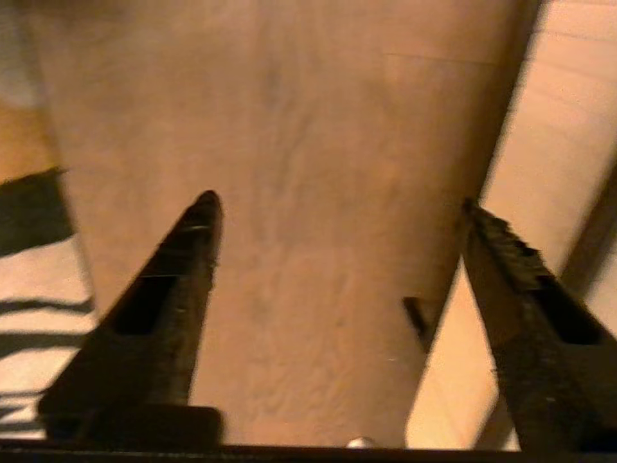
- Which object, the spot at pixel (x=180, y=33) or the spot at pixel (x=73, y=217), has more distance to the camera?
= spot at pixel (x=73, y=217)
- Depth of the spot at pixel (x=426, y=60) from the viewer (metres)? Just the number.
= 0.433
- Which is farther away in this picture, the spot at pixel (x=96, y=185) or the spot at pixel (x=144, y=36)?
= spot at pixel (x=96, y=185)
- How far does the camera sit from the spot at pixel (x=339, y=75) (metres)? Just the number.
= 0.431
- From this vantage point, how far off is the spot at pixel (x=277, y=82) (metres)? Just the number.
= 0.428
